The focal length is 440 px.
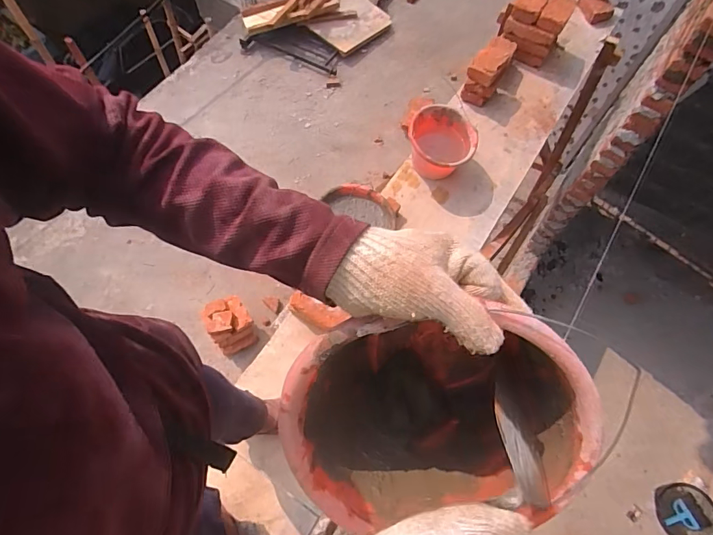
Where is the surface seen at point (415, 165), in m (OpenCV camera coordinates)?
(0.213, -0.364, 1.562)

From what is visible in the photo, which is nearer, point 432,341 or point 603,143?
point 432,341

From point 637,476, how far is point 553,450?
2.39 metres

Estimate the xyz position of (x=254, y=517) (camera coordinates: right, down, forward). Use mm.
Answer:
(-265, 652, 1136)

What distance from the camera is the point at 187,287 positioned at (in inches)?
107.07

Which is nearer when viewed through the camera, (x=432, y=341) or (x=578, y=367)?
(x=578, y=367)

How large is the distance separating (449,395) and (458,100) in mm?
1477

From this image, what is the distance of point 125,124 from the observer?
297 millimetres

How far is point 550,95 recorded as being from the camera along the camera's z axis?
5.768 feet

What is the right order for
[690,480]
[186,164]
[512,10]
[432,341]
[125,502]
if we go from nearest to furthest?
[125,502] < [186,164] < [432,341] < [512,10] < [690,480]

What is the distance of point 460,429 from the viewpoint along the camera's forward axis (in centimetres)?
48.4

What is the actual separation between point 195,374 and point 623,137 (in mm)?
1788

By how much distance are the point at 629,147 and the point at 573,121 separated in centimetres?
76.9

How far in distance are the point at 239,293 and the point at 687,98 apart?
2.66m

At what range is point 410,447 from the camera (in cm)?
46.3

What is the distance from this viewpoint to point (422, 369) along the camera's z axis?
49.9 cm

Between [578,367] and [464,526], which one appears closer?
[464,526]

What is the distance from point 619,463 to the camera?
2.21 meters

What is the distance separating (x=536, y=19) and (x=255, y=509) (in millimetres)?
1929

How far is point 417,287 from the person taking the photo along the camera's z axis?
284 millimetres

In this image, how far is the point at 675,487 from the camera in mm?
2154

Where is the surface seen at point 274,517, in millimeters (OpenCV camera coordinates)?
(-214, 653, 1138)

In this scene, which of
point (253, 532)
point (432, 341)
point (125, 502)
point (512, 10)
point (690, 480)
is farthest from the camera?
point (690, 480)
